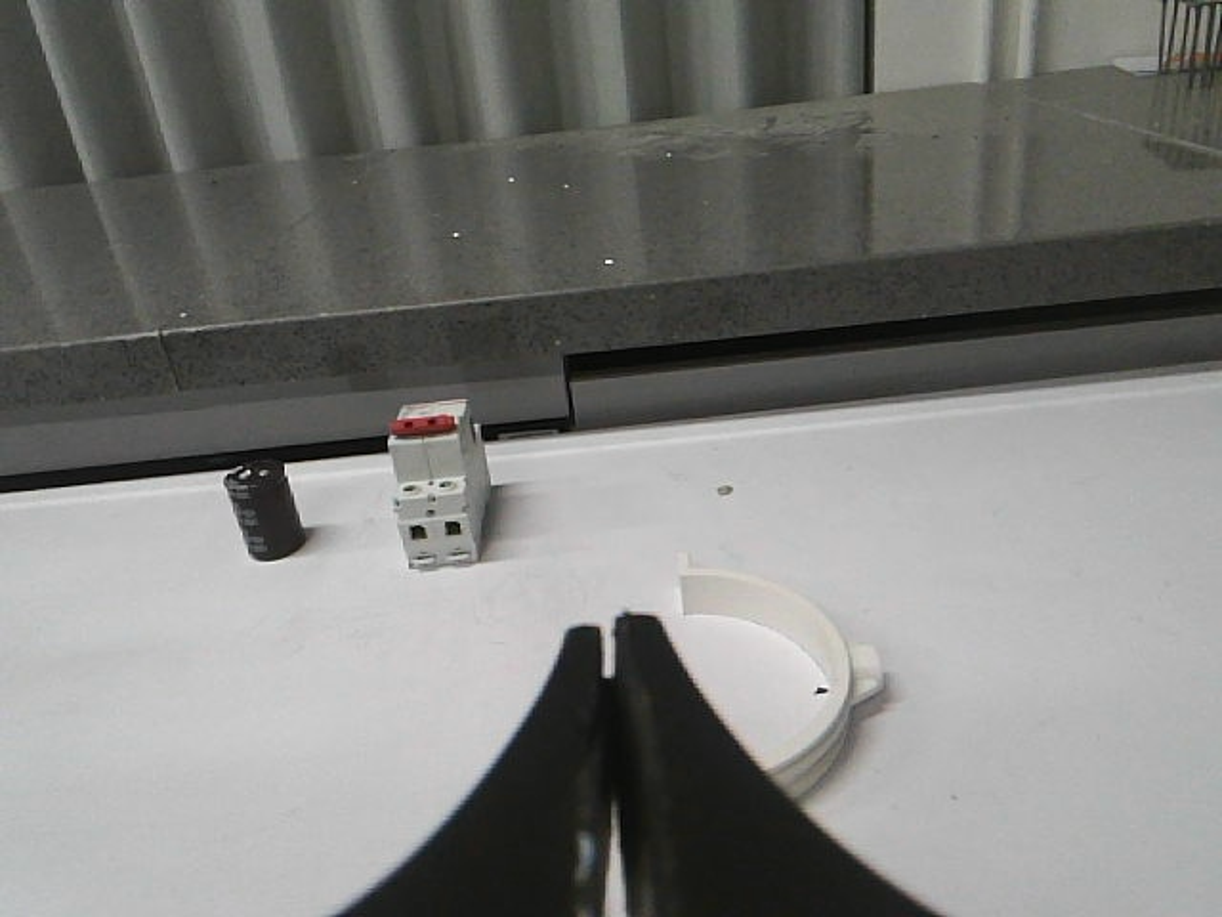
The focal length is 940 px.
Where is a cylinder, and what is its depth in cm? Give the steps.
Location: (264, 511)
Endpoints: (250, 462), (280, 558)
Apparent span = √((280 − 250)² + (558 − 462)²) = 101 px
Physical span ≈ 5.3 cm
Depth = focal length × physical span ÷ apparent span = 940 × 5.3 ÷ 101 = 49.3 cm
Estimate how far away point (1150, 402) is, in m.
0.553
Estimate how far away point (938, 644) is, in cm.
38.7
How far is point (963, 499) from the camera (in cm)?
48.2
